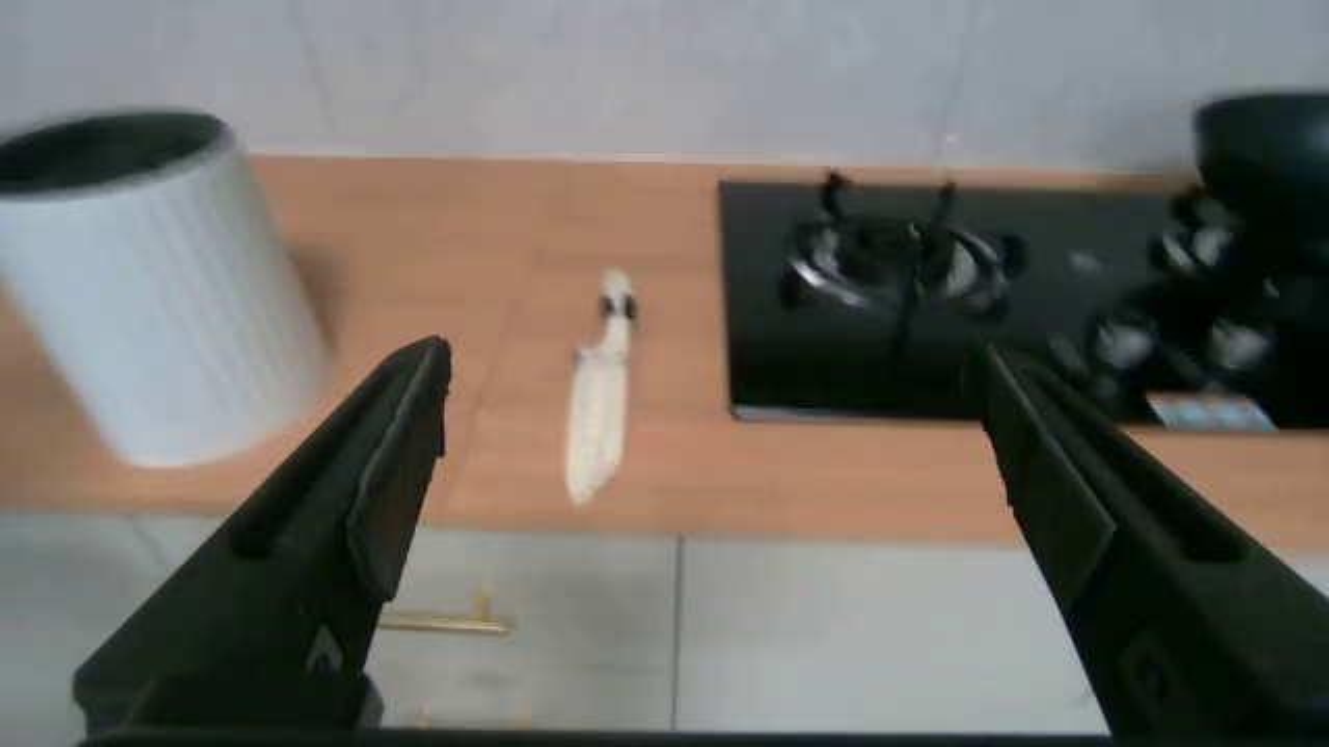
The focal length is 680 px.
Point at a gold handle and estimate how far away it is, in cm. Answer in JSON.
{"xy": [482, 623], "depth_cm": 52.2}
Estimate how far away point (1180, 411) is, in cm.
49.8
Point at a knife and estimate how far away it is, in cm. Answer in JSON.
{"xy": [597, 411], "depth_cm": 48.6}
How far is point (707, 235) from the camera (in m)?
0.71
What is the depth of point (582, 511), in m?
0.43
